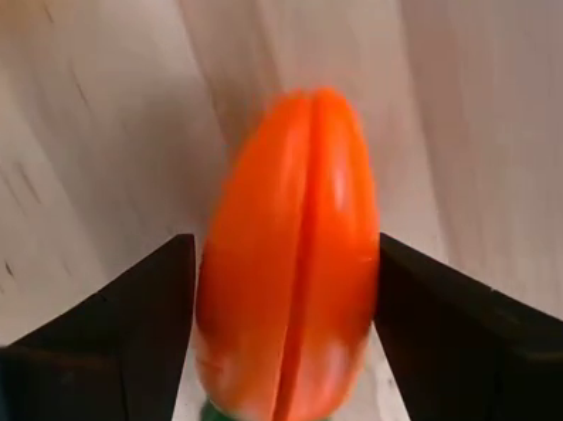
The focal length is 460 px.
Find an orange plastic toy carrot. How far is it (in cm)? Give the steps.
Pixel: (287, 284)
Edges: (205, 250), (377, 265)
Apparent size = sqrt((377 - 205)^2 + (265 - 250)^2) = 173 px
Physical size: about 3.4 cm
Depth = focal length * physical size / apparent size = 460 * 3.4 / 173 = 9.0 cm
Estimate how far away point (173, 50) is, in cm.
10.1
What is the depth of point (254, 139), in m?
0.089
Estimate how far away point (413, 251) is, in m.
0.093
